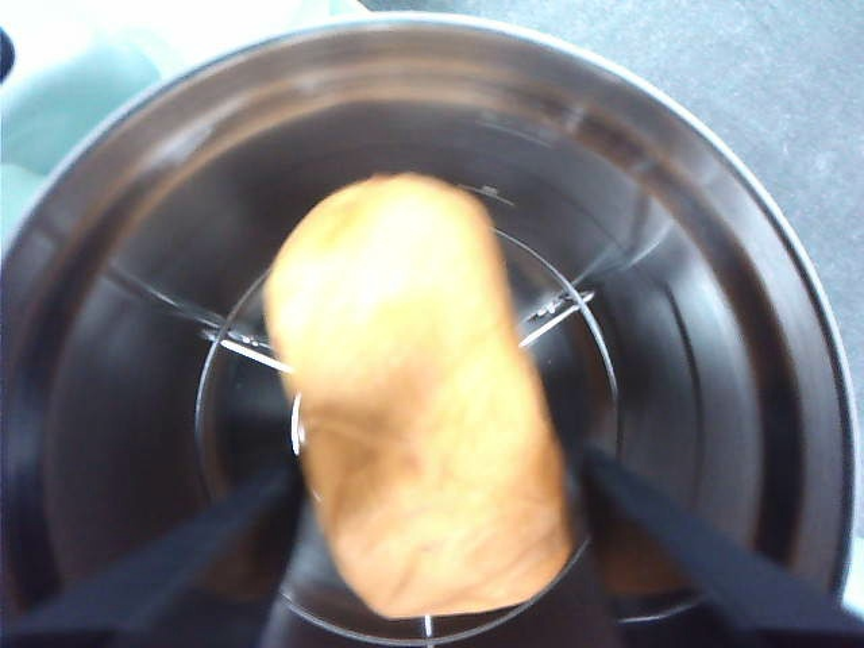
The gap from the gripper tips to the potato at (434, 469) is around 0.6 inches.
